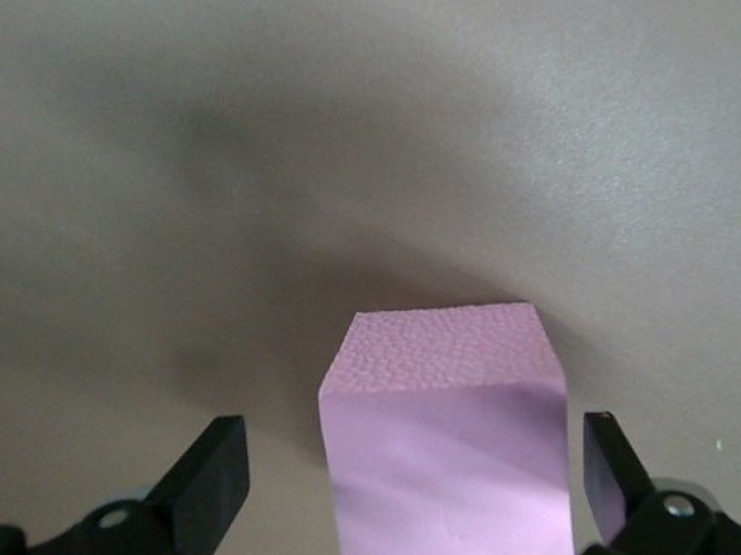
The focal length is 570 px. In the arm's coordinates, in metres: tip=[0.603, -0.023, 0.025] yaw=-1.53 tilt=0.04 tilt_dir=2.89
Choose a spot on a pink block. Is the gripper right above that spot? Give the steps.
Pink block: at (442, 401)
Going straight down, the gripper lands at: (416, 421)
Error right in the picture ~ 0.009 m
Error up in the picture ~ 0.021 m
Picture right, in the arm's axes = (cos(yaw), sin(yaw)) = (cos(-1.53), sin(-1.53)) = (0.041, -0.999)
Picture up, in the arm's axes = (-sin(yaw), cos(yaw)) = (0.999, 0.041)
Move = error right * picture right + error up * picture up = 0.009 * (0.041, -0.999) + 0.021 * (0.999, 0.041) = (0.021, -0.008) m
New position = tip + move = (0.603, -0.023) + (0.021, -0.008) = (0.624, -0.031) m
Length of the move = sqrt(0.021**2 + (-0.008)**2) = 0.022 m
Lined up (within 0.02 m)? 0.022 >= 0.02, so no
